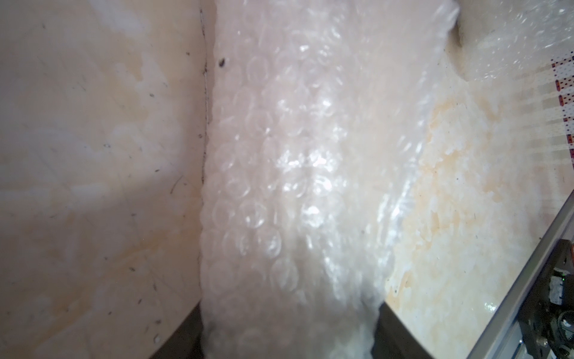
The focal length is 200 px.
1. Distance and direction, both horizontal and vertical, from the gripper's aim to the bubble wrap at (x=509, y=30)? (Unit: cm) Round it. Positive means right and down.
21, -12
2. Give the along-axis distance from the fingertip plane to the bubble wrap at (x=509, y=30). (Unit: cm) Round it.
16
